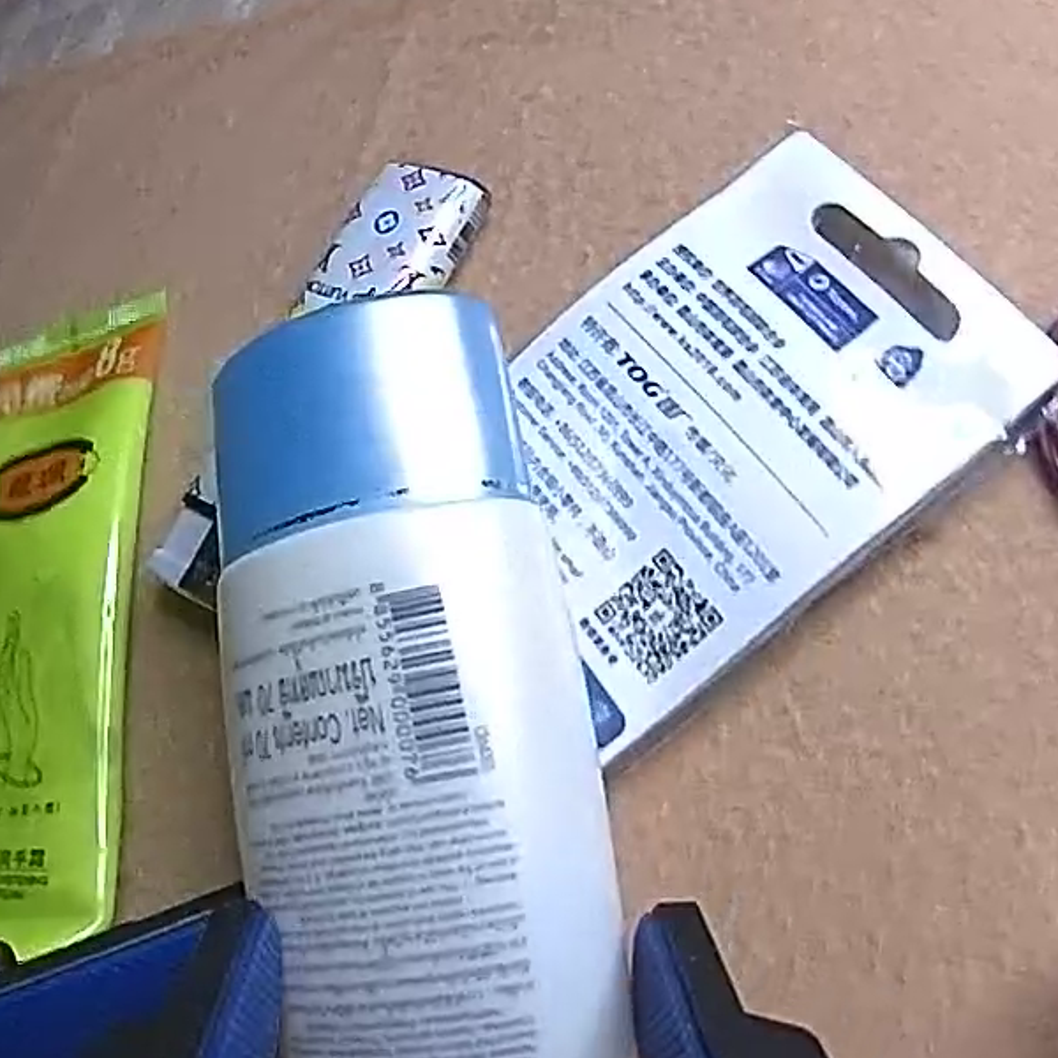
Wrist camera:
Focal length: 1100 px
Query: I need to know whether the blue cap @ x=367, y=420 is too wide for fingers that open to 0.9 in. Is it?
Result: yep
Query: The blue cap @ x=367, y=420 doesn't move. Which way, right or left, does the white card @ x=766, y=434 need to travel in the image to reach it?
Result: left
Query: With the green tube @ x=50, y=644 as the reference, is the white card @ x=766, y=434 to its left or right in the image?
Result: right
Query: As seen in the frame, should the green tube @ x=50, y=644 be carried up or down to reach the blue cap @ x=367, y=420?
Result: up
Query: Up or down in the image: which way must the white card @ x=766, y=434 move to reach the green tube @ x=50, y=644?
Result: down
